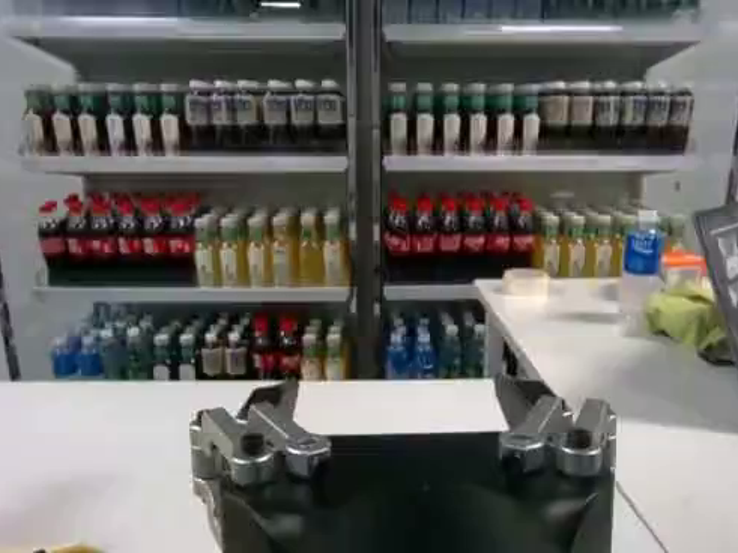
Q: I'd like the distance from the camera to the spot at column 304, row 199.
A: 1.69 meters
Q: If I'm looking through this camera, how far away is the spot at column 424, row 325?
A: 1.51 meters
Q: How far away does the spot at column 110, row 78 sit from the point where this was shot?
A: 1.63 meters
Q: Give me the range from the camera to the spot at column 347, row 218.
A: 1.30 meters
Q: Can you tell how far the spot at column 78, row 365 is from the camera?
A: 1.45 meters
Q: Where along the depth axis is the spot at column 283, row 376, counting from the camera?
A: 1.46 meters
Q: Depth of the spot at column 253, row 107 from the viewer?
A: 1.37 meters
